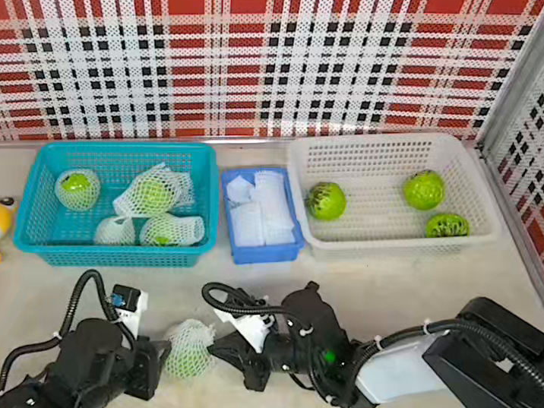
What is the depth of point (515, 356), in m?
0.55
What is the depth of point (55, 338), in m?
0.63
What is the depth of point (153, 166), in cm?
103.0
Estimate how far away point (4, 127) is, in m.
1.25
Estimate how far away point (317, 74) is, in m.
1.16
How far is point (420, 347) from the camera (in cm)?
57.1
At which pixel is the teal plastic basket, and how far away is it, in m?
(124, 204), 0.997 m
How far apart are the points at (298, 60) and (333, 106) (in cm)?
16.1
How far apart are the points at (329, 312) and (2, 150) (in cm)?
86.0
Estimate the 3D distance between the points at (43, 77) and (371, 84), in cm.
68.9
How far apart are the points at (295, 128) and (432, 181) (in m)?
0.34
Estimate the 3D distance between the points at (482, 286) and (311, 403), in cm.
39.7
